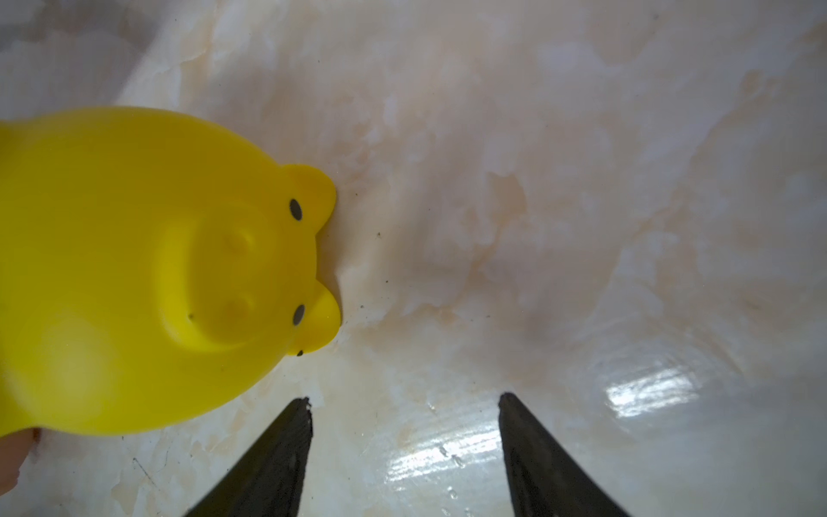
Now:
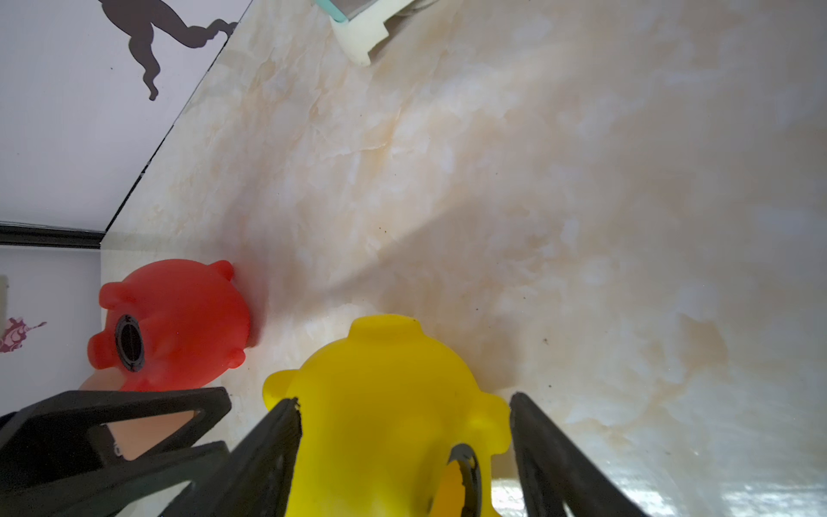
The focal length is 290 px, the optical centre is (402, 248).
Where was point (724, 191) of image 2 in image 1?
[513, 37]
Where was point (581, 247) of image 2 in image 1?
[401, 125]
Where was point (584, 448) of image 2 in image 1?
[421, 336]
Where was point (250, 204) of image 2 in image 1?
hidden
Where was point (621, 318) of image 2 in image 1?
[441, 191]
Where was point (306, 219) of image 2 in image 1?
hidden
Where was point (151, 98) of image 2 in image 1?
out of view
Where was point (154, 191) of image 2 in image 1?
out of view
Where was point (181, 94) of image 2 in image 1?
out of view
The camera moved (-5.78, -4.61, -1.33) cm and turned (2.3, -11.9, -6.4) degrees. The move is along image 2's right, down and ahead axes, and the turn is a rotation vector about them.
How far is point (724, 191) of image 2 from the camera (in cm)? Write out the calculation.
In image 1: (513, 37)
Lens distortion: small, but non-square pixels can throw off triangulation
Depth ≈ 12.1 cm
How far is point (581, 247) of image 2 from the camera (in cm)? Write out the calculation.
In image 1: (401, 125)
Lens distortion: small
Corrected for the turn = (401, 125) rotated by (-2.3, 11.9, 6.4) degrees = (475, 140)
Disparity in y = 140 − 247 = -107 px
Pixels from centre = 140 − 248 = -108 px
Depth = (focal length × move down − pixels from centre × move ahead) / disparity = (290 × (-4.61) − (-108) × (-1.33)) / (-107) = (-1336.9 − 143.64) / (-107) = -1480.54 / (-107) = 13.8 cm
